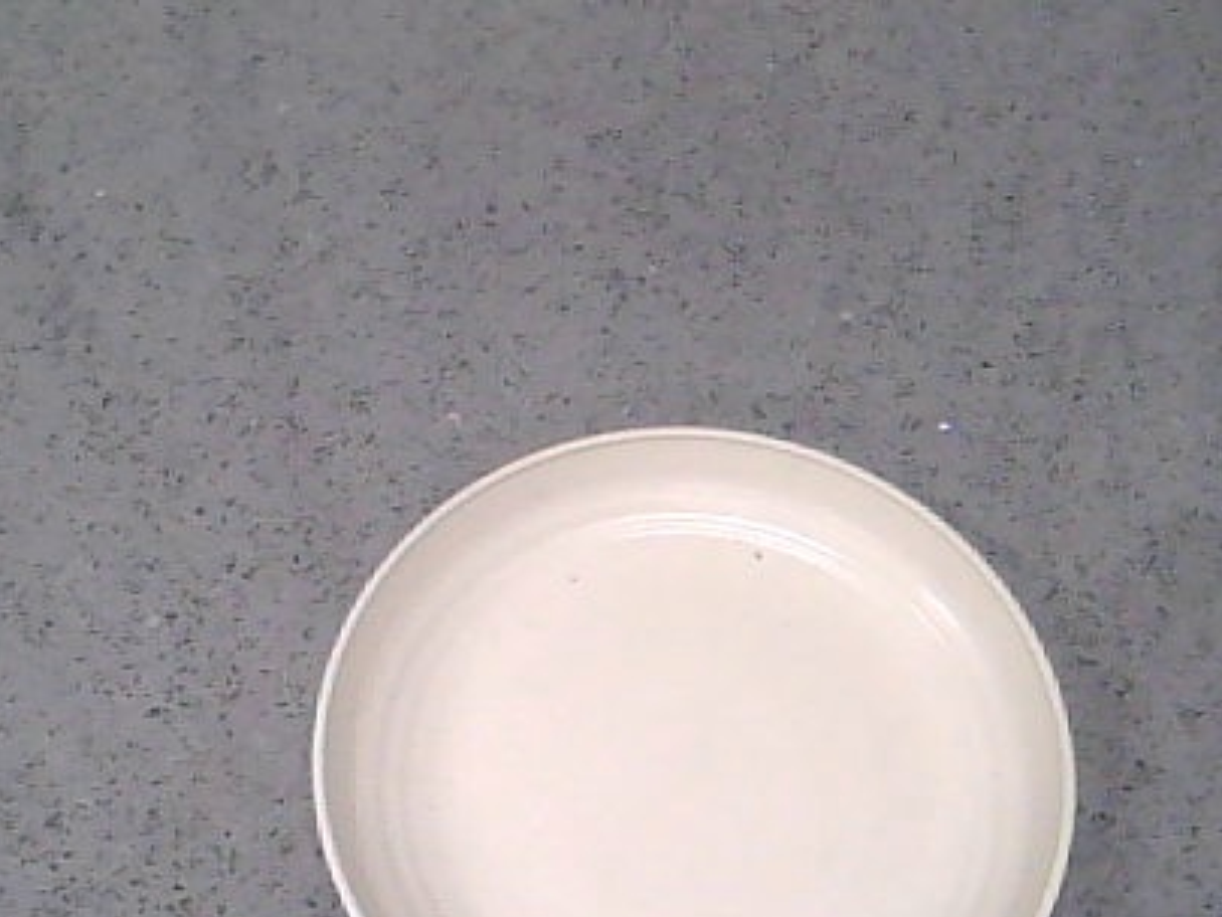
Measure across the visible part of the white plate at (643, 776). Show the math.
Actual size ≈ 19.1 cm
Edge pixels: (315, 776), (1072, 776)
Size in the image = 1072 − 315 = 757 px
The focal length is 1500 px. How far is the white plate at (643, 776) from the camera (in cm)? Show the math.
Distance from the camera = focal length × actual size / size in the image = 1500 × 19.1 / 757 = 37.8 cm
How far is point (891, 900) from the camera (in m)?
0.388
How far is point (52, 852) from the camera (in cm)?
38.5
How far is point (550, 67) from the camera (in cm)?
53.8
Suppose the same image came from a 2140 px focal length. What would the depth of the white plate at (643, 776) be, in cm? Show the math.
Distance from the camera = focal length × actual size / size in the image = 2140 × 19.1 / 757 = 54.0 cm
